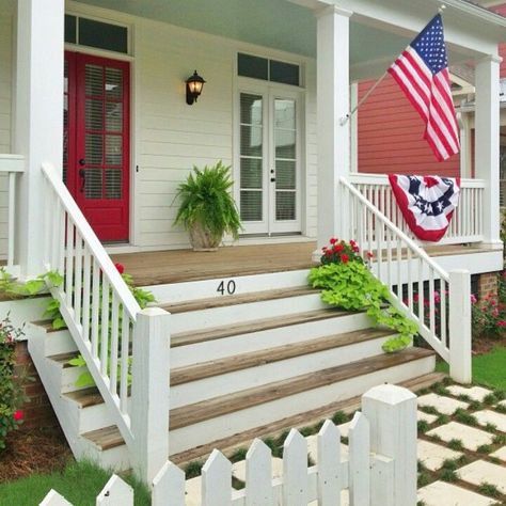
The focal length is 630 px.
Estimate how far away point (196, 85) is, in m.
7.047
